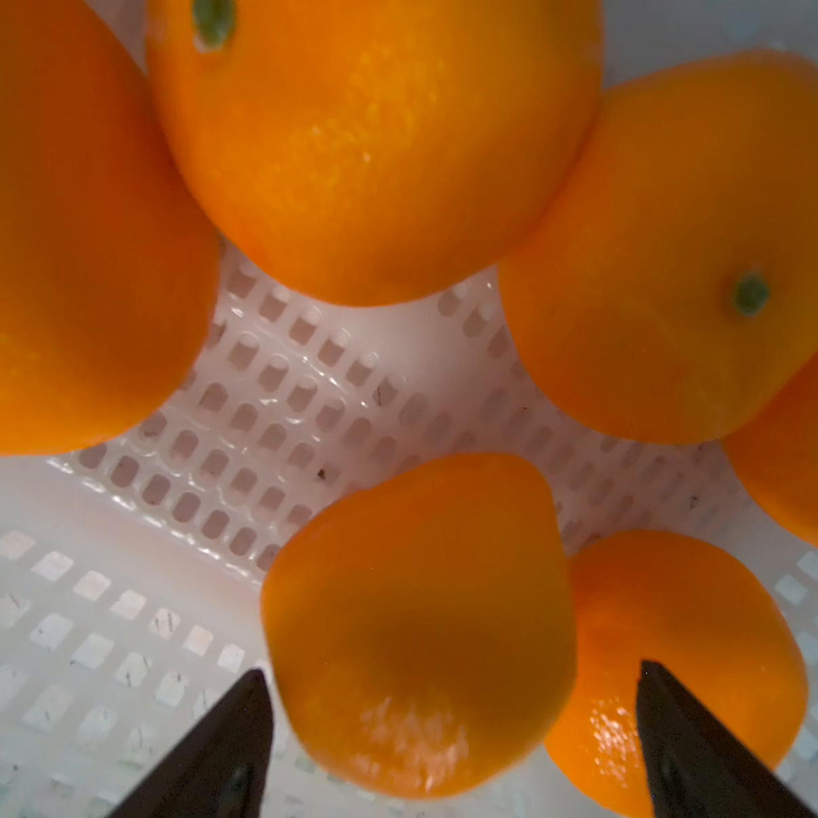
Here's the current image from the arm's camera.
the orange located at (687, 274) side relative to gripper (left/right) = right
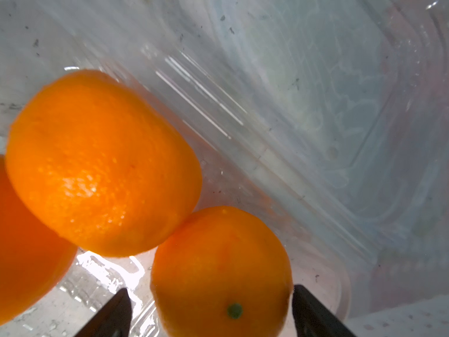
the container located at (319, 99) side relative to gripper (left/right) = right
